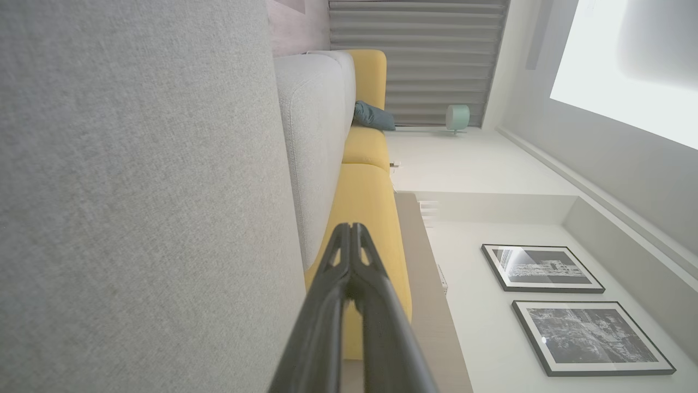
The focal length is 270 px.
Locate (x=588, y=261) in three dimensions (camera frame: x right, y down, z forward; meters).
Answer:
(1.611, 0.359, 1.718)

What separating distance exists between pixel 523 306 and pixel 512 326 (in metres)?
0.145

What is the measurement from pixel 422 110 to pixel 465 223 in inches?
74.40

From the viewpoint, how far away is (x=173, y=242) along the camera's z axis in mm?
167

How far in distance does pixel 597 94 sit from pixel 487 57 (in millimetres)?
1414

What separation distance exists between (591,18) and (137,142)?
10.566ft

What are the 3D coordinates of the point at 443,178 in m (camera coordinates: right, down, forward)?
(0.796, -0.250, 2.239)

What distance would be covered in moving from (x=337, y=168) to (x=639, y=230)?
1914mm

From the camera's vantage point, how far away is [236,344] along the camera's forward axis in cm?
24.8

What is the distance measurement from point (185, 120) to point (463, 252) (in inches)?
76.37

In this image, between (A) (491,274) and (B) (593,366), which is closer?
(B) (593,366)

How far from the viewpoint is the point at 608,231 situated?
5.508ft

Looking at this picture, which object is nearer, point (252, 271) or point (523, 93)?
point (252, 271)

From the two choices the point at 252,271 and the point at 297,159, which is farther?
the point at 297,159

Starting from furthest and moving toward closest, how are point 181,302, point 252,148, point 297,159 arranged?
point 297,159, point 252,148, point 181,302

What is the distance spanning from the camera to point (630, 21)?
5.396 feet

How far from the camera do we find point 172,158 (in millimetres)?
165

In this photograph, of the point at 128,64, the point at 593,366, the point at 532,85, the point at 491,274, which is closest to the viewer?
the point at 128,64

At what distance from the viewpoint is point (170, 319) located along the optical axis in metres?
0.167

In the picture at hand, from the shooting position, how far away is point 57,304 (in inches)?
4.15

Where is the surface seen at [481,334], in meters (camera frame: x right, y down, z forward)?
(0.651, 0.622, 1.277)

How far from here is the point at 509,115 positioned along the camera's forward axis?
3.269 meters

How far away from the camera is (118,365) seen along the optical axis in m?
0.133
